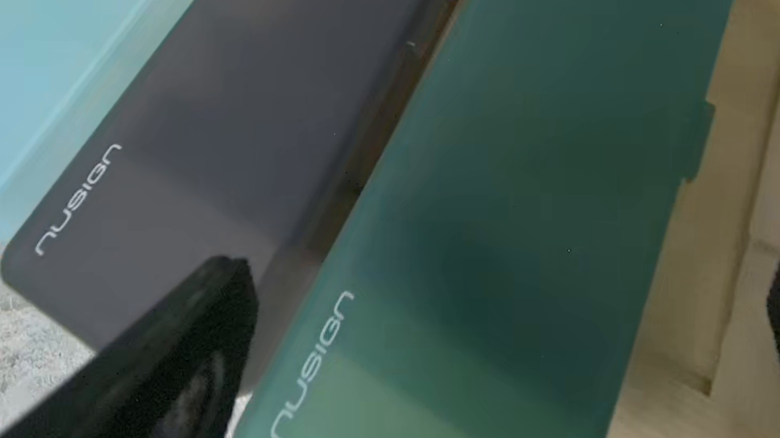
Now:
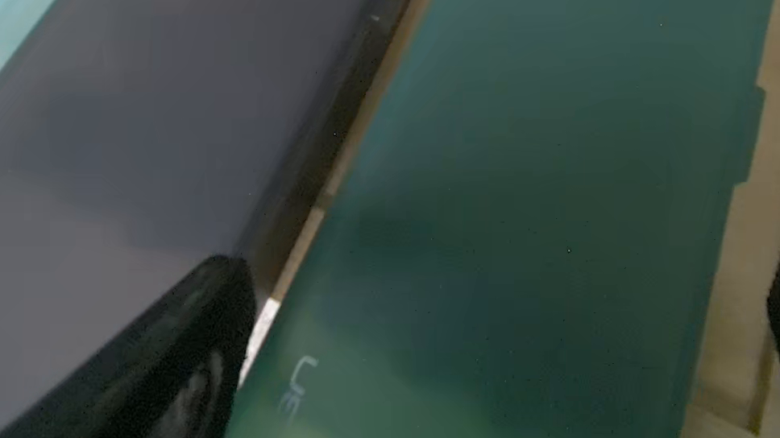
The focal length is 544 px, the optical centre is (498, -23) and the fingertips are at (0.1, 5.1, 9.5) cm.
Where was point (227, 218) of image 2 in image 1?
[289, 200]
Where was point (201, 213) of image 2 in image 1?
[271, 195]
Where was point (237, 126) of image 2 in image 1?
[299, 129]
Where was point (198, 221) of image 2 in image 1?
[269, 201]
